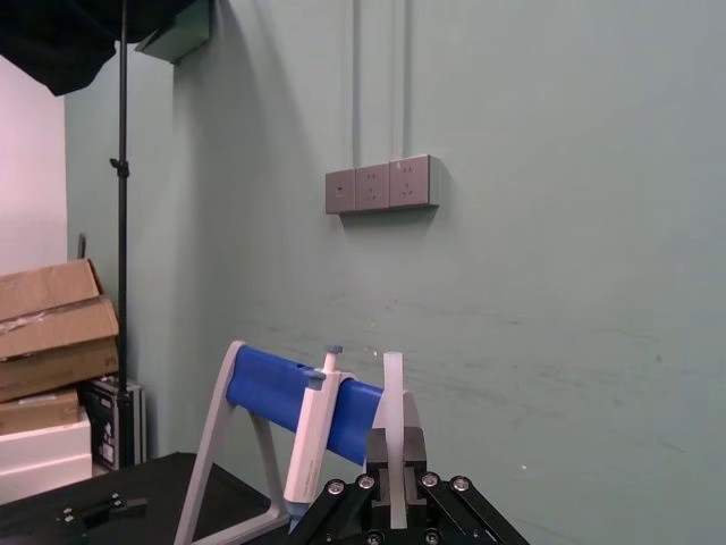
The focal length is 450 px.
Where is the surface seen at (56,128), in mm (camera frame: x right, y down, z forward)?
(-1590, -770, 2258)

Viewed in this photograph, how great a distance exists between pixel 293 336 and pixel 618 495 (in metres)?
0.715

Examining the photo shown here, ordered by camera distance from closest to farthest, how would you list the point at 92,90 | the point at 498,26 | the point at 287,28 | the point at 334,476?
the point at 498,26 < the point at 334,476 < the point at 287,28 < the point at 92,90

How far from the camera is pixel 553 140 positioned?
0.669 m

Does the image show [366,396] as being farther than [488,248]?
No

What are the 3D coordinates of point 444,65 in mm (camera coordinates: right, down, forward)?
(135, -380, 787)

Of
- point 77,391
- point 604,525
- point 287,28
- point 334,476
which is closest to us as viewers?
point 604,525

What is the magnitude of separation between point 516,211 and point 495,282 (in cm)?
11.8

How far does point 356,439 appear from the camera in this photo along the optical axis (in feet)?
1.332

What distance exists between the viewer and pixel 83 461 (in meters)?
1.509

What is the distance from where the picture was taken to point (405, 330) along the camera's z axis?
2.795 ft

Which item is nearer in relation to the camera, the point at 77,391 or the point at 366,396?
the point at 366,396

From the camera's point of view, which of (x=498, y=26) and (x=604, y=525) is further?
(x=498, y=26)

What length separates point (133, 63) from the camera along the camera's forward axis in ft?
5.416

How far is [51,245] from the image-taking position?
2268 mm

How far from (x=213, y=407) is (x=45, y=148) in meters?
2.343

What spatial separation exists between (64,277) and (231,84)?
0.983 m

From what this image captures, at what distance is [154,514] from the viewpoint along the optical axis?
652mm

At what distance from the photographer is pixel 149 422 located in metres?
1.619

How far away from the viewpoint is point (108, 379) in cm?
166.3

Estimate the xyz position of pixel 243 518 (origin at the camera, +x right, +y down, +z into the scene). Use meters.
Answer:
(-0.184, 0.353, 0.656)

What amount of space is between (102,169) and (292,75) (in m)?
1.318

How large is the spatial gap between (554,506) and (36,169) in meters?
2.625
